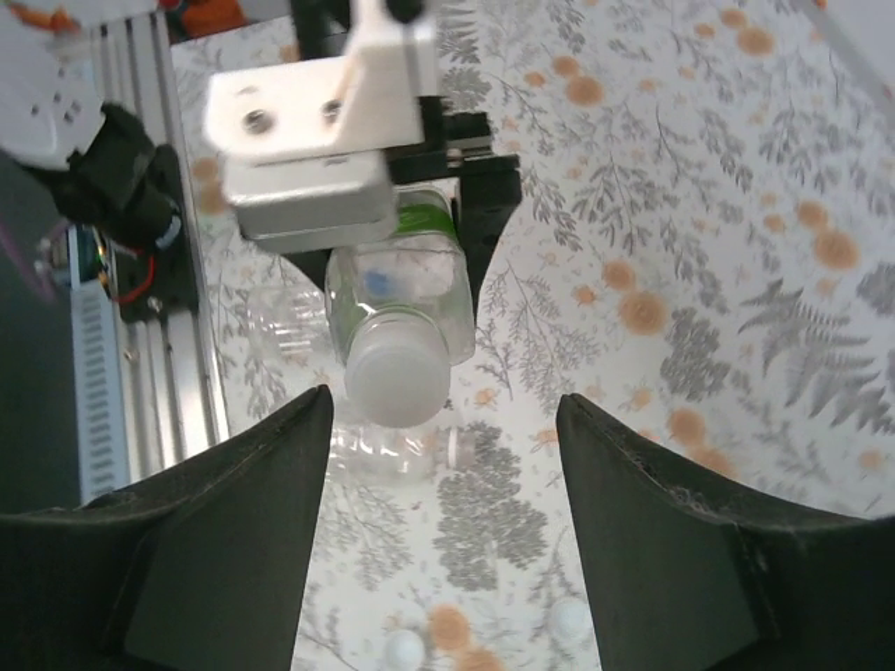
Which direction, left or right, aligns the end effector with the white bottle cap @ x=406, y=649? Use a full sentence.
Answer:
To reach the white bottle cap @ x=406, y=649, the hand has to go left.
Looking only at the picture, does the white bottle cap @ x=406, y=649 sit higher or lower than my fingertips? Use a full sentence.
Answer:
The white bottle cap @ x=406, y=649 is lower in the picture.
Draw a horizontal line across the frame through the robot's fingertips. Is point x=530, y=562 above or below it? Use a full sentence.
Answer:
In the frame, point x=530, y=562 is below the robot's fingertips.
